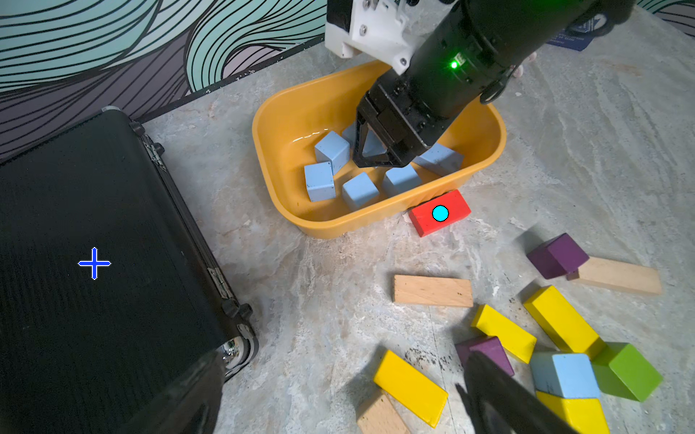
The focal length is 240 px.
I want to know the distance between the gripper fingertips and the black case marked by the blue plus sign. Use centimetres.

23.8 centimeters

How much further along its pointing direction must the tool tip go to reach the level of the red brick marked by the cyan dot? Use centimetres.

18.1 centimeters

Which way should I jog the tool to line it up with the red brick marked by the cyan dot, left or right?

Right

